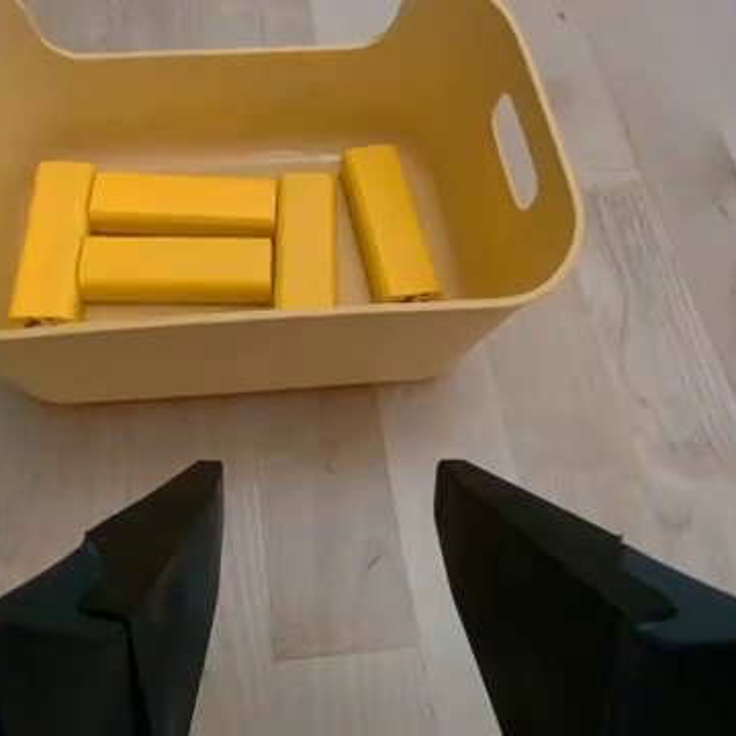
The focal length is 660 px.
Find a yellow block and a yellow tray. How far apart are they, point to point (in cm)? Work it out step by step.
Yellow block: pixel (399, 268), depth ≈ 25.3 cm
Yellow tray: pixel (199, 111), depth ≈ 27.5 cm
Gap in the image plane ≈ 10.5 cm
Depth gap = 27.5 - 25.3 = 2.2 cm
Total distance = √(gap in the image plane² + depth gap²) = √(10.5² + 2.2²) = 10.7 cm
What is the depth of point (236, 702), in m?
0.20
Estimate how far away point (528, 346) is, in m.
0.26
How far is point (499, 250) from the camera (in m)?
0.23
